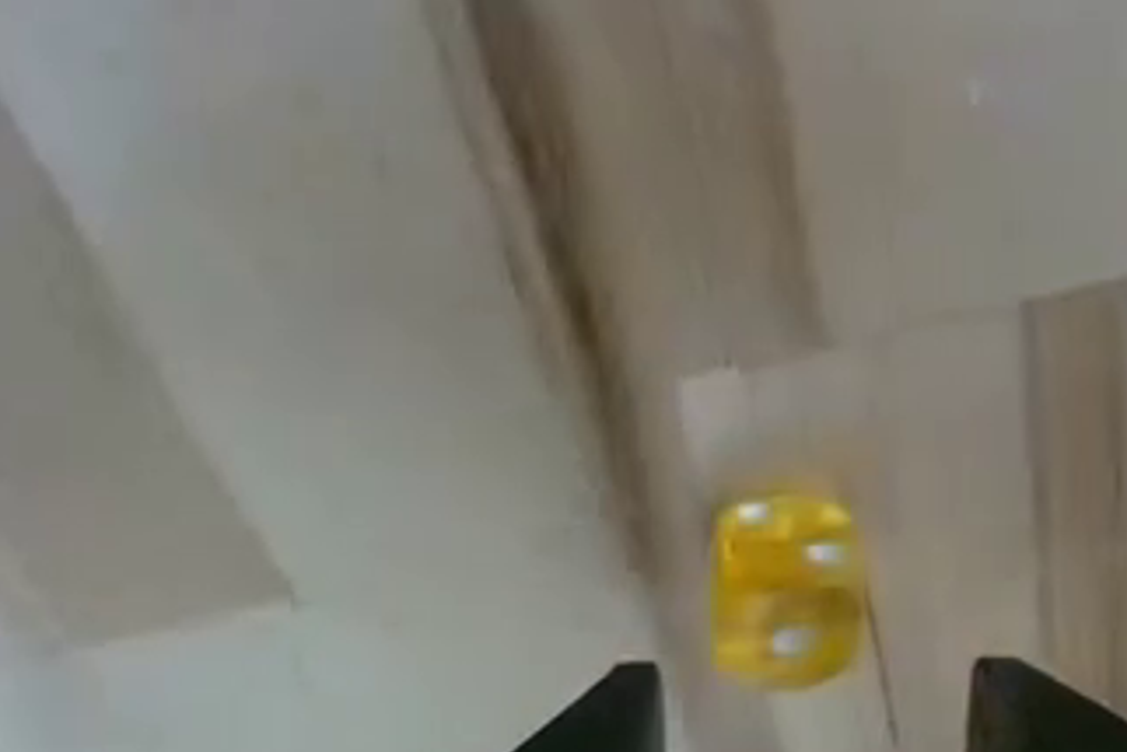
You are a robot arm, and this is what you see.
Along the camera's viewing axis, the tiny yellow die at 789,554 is 11 cm out.
